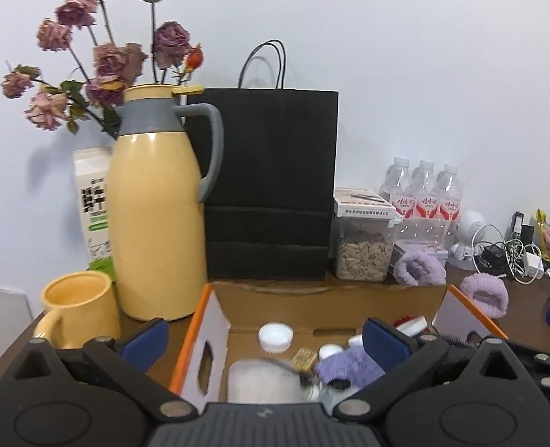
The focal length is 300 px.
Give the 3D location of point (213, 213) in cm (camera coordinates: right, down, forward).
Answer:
(-10.3, -1.7, 50.7)

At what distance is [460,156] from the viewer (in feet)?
1.962

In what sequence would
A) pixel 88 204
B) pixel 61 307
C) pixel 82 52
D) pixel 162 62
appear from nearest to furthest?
1. pixel 61 307
2. pixel 162 62
3. pixel 88 204
4. pixel 82 52

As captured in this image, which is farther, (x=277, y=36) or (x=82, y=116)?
(x=277, y=36)

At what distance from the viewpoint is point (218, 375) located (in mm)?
277

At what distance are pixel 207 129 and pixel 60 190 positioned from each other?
1.346ft

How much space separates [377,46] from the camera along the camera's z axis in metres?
0.532

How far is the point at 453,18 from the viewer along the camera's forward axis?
50.5cm

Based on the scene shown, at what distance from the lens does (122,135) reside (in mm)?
342

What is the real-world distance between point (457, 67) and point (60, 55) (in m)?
0.913

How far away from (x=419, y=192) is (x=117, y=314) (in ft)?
1.927

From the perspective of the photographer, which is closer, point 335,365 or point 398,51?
point 335,365

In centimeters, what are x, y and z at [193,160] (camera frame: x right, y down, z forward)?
(-10.6, -8.3, 38.2)

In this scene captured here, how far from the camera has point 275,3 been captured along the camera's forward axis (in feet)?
1.649

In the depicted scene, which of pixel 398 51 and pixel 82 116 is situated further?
pixel 398 51

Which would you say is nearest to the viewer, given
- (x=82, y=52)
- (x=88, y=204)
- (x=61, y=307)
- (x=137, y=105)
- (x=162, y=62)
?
(x=61, y=307)

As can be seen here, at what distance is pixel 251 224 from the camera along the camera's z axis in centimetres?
51.1

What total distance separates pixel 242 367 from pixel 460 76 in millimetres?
723

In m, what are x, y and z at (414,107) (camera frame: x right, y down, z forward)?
(0.297, -0.251, 0.569)

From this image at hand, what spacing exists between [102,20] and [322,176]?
59.3cm

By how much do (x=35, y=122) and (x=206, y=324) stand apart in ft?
1.241

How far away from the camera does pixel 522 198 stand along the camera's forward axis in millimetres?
629

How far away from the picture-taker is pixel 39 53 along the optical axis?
0.486 metres
